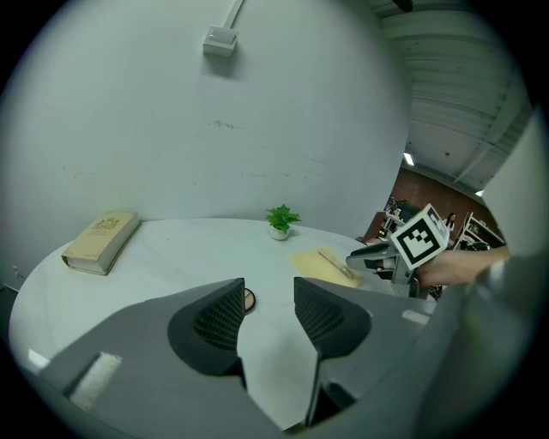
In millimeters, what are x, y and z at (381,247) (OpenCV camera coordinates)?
(223, 62, 212)

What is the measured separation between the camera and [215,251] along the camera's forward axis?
0.31 m

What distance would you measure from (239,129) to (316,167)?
1.255 ft

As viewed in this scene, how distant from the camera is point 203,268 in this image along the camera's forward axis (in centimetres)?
25.7

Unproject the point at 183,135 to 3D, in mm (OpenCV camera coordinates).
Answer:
(-254, -234, 293)

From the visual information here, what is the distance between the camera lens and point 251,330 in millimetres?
168

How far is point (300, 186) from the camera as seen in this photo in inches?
22.64

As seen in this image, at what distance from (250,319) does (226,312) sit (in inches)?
5.77

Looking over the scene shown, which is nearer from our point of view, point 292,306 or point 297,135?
point 292,306

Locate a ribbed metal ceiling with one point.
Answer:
[454,77]

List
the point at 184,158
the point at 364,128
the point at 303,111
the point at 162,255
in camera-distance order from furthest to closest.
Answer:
the point at 364,128 → the point at 303,111 → the point at 184,158 → the point at 162,255

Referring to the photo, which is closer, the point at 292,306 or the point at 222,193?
the point at 292,306

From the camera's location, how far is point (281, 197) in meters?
0.56

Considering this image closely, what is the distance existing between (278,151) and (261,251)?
0.36 m

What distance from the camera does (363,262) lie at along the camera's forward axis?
0.22 meters

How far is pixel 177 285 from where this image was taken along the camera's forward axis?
0.20 metres

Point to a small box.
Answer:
(221,39)

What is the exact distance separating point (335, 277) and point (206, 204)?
0.46 m

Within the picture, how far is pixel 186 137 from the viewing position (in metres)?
0.30
